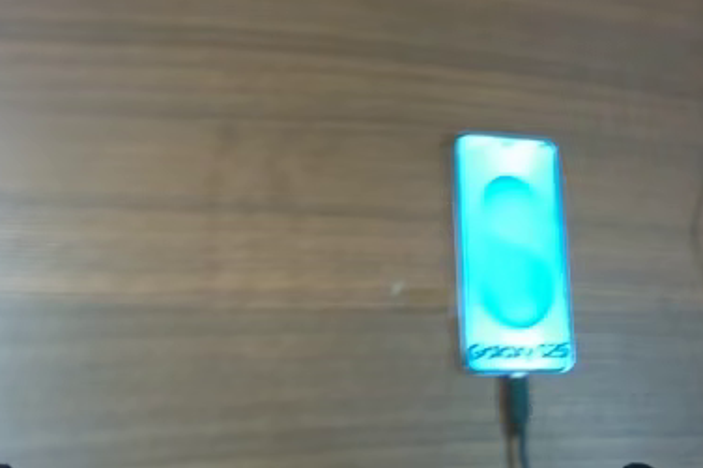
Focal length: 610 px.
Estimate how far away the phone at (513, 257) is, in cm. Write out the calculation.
Actual size: about 14.7 cm
Endpoints: (507, 135), (519, 372)
Apparent size = sqrt((519 - 507)^2 + (372 - 135)^2) = 237 px
Distance = focal length * actual size / apparent size = 610 * 14.7 / 237 = 37.8 cm
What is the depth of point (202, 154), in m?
0.340
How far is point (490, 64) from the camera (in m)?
0.396
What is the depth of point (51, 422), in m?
0.299
